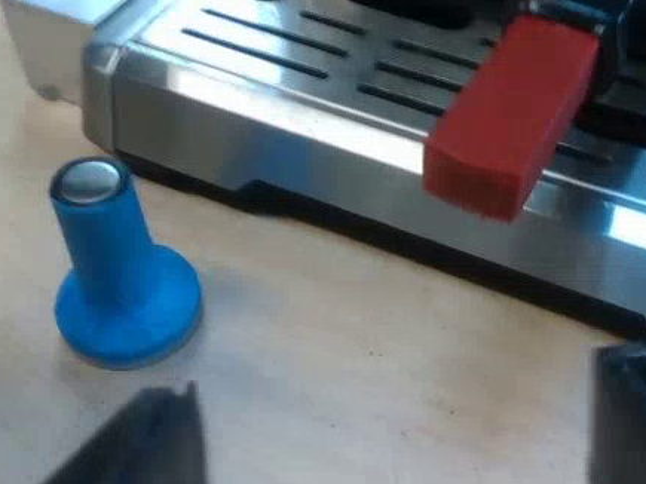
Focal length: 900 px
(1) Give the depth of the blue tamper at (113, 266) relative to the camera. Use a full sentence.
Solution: The picture puts the blue tamper at (113, 266) at a depth of 30.3 centimetres.
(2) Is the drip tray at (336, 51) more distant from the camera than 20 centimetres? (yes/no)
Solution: yes
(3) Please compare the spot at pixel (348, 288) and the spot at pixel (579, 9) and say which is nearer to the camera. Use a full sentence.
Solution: Of the spot at pixel (348, 288) and the spot at pixel (579, 9), the camera is closer to the spot at pixel (579, 9).
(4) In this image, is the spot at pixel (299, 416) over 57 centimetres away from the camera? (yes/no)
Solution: no
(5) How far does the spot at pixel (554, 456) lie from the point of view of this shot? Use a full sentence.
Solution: Relative to the camera, the spot at pixel (554, 456) sits at a depth of 29.5 centimetres.
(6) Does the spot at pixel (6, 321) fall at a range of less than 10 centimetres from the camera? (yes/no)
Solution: no
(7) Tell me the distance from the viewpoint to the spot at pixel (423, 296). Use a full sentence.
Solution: The depth of the spot at pixel (423, 296) is 34.2 centimetres.
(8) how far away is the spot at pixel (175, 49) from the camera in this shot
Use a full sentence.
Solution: The picture puts the spot at pixel (175, 49) at a depth of 35.8 centimetres.
